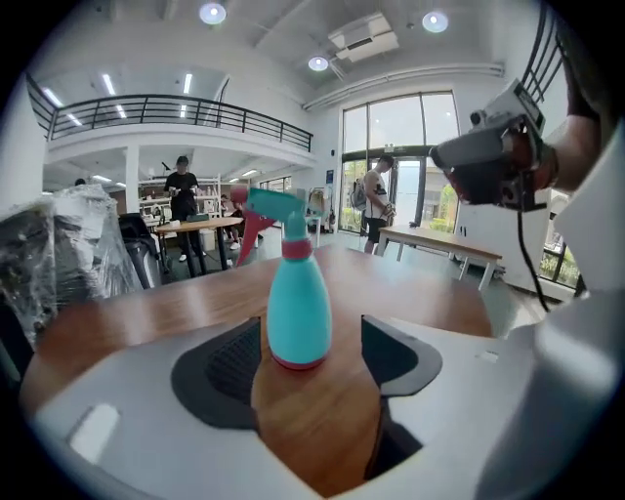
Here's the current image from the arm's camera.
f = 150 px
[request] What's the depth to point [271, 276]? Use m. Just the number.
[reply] 0.4
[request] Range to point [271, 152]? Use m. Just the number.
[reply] 3.6
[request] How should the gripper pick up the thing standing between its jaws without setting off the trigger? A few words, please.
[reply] Grip the body, below the trigger.
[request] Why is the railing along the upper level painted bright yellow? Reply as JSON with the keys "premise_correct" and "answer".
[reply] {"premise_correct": false, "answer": "The railing along the upper level is black, not bright yellow."}
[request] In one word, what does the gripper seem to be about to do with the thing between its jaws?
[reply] Grasping
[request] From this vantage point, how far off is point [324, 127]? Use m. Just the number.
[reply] 4.1
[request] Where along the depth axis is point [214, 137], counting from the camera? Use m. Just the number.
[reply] 2.5
